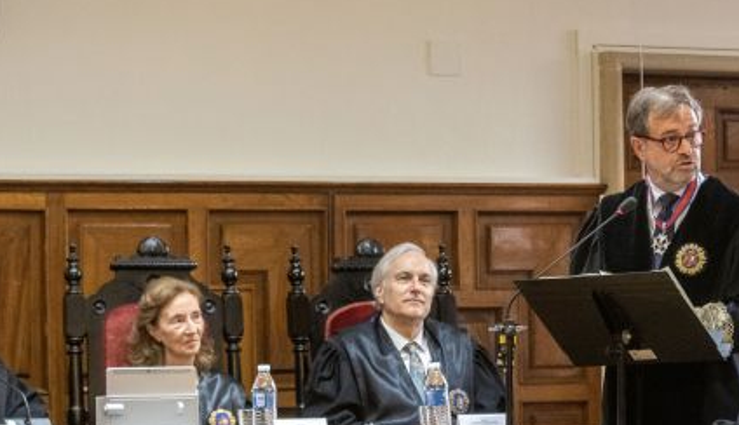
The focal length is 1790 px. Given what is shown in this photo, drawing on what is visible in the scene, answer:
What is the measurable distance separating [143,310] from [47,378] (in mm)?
1748

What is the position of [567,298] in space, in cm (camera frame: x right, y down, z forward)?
(46, 20, 415)

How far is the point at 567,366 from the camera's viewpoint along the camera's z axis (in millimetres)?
7308

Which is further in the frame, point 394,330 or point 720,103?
point 720,103

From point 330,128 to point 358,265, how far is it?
1183mm

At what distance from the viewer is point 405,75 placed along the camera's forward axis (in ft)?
23.5

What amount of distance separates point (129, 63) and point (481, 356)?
6.72 ft

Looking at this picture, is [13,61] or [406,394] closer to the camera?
[406,394]

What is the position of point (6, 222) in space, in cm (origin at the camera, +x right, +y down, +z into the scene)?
(-136, 4, 677)

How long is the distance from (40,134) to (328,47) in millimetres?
1171

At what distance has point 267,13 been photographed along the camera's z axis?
707cm

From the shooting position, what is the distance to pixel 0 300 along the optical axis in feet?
22.1

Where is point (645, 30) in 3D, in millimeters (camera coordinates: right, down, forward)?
(1141, -753, 7402)

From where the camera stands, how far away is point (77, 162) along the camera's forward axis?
22.5 ft

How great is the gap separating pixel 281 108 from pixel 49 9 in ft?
3.14

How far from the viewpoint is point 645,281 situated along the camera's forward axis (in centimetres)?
397

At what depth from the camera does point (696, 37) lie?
294 inches

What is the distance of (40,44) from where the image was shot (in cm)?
685

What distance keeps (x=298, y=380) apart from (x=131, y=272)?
0.68m

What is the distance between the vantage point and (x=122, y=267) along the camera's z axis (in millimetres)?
5618
